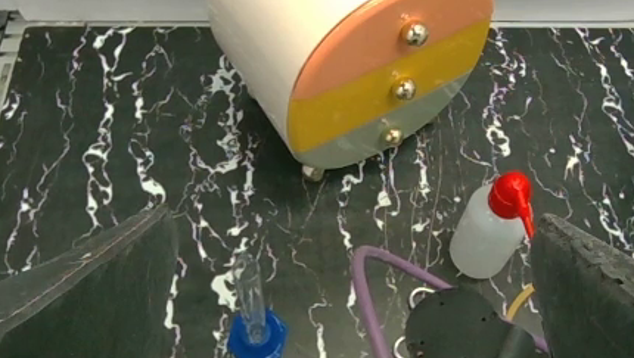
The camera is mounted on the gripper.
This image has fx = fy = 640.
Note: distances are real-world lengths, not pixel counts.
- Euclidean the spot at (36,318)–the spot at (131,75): 70.9 centimeters.
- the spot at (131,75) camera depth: 76.0 centimeters.
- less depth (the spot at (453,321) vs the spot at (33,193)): The spot at (453,321).
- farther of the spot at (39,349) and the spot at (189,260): The spot at (189,260).
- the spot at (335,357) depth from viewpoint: 60.0 centimeters.
